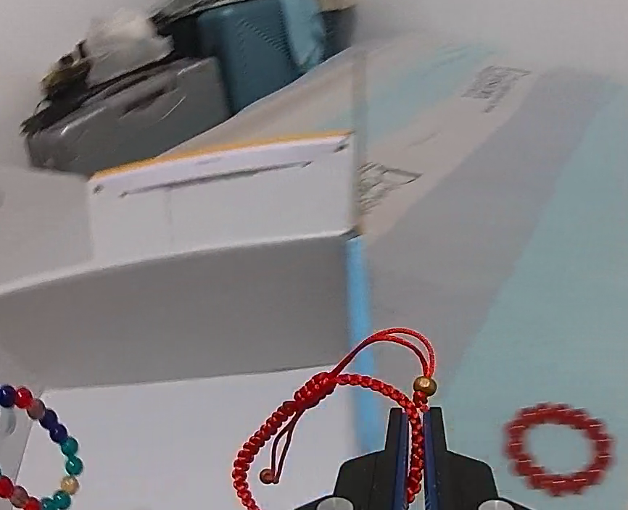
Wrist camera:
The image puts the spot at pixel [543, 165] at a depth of 59.6cm.
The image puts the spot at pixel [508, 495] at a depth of 22.6cm.
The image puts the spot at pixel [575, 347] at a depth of 30.9cm.
